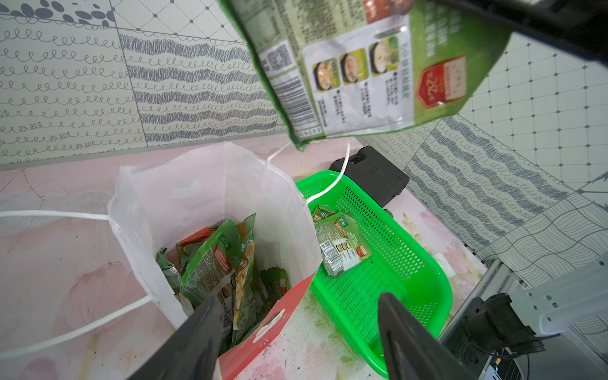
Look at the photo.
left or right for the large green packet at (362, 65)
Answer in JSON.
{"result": "right"}

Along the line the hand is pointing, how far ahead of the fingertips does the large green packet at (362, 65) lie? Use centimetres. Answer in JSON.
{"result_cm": 8.6}

